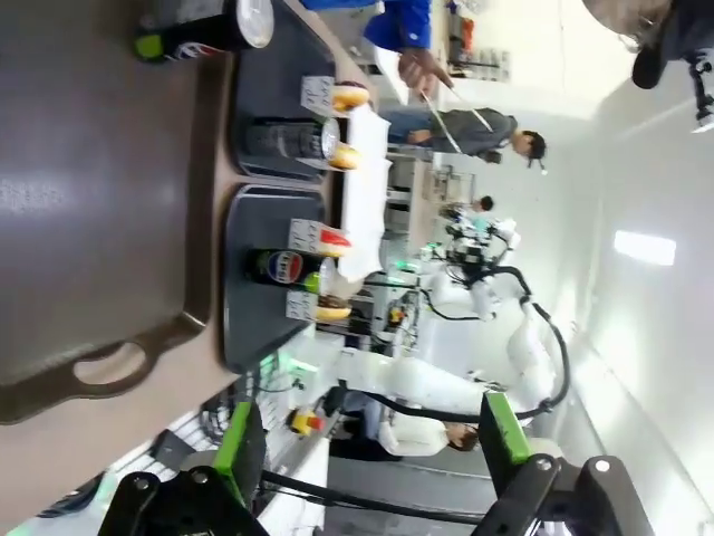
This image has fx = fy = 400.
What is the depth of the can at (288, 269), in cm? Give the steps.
Actual size ~ 5.2 cm
Opposite edges: (285, 287), (292, 250)
Size in pixels = sqrt((292 - 285)**2 + (287 - 250)**2) = 38 px
Depth = focal length * actual size / size in pixels = 400 * 5.2 / 38 = 54.7 cm
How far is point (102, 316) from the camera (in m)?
0.300
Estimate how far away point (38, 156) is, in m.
0.209
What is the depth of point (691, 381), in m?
1.926
